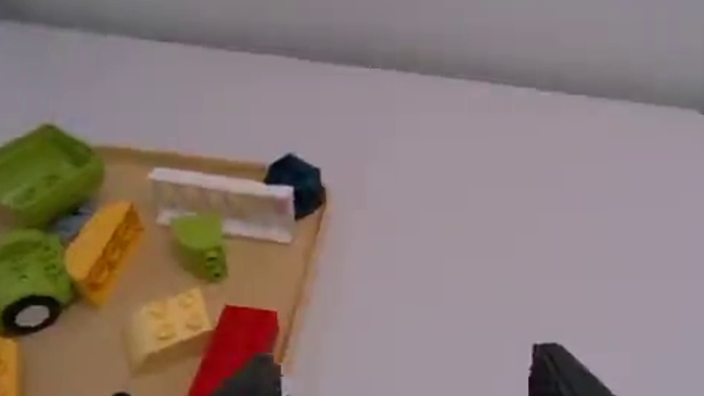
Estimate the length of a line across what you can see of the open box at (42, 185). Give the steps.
Actual size: about 6.2 cm
Endpoints: (13, 141), (62, 216)
Size in pixels = sqrt((62 - 13)^2 + (216 - 141)^2) = 90 px
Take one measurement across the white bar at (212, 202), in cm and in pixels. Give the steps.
Actual size: about 9.6 cm
Endpoints: (154, 193), (293, 216)
Size in pixels = sqrt((293 - 154)^2 + (216 - 193)^2) = 141 px
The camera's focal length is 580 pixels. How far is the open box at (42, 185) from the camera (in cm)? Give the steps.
Distance = focal length * actual size / size in pixels = 580 * 6.2 / 90 = 40.0 cm
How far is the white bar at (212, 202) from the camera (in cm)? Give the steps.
Distance = focal length * actual size / size in pixels = 580 * 9.6 / 141 = 39.5 cm
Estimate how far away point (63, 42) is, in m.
0.57
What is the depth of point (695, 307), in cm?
38.9
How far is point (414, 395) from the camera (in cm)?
33.3
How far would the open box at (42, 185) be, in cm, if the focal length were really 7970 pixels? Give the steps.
Distance = focal length * actual size / size in pixels = 7970 * 6.2 / 90 = 549.0 cm
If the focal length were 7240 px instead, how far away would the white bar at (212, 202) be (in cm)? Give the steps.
Distance = focal length * actual size / size in pixels = 7240 * 9.6 / 141 = 492.9 cm
